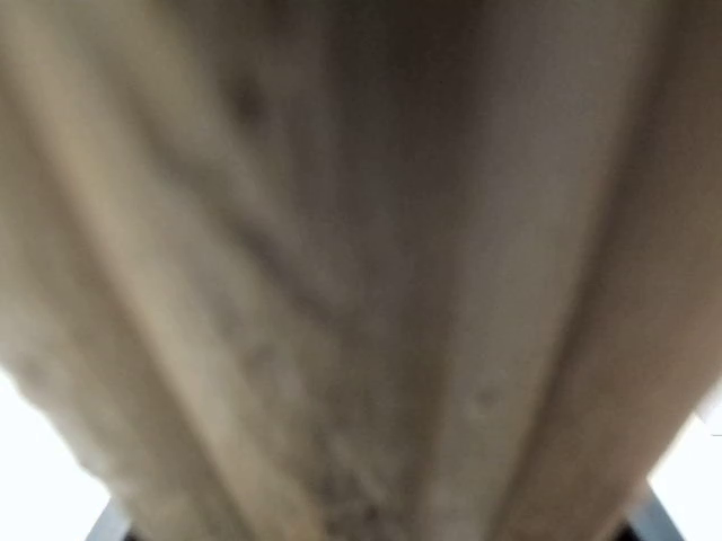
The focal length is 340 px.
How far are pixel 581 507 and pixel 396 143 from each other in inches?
3.46

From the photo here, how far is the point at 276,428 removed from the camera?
84mm

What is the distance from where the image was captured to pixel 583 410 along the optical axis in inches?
3.05

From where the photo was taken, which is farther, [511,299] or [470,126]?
[511,299]

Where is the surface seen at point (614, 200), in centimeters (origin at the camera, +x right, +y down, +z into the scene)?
(4.8, -1.8, 6.7)

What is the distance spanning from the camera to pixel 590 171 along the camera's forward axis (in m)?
0.064

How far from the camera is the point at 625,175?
0.213 feet

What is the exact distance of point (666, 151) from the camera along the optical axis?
0.061 m

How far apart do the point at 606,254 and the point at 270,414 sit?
3.24 inches

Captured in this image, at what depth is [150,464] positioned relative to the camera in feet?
0.272

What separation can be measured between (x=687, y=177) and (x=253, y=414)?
4.09 inches

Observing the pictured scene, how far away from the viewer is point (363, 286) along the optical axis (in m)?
0.041

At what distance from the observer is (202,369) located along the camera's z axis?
83 mm

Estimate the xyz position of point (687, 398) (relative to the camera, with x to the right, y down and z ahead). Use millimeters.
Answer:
(67, 22, 72)

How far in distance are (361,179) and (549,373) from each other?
0.066 metres

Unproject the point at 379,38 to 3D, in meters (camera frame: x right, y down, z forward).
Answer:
(0.001, -0.023, 0.032)

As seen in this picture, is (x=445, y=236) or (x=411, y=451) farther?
(x=411, y=451)

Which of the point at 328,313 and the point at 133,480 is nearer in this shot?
the point at 328,313

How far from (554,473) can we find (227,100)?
0.098 metres

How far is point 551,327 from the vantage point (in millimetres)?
75

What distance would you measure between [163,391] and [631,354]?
4.26 inches
